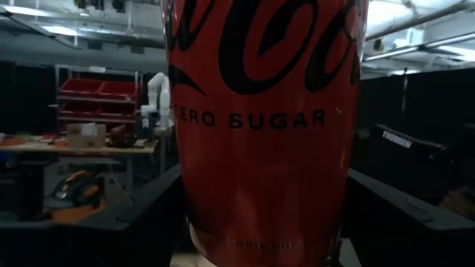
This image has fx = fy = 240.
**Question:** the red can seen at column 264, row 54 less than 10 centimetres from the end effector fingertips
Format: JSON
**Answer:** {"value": true}

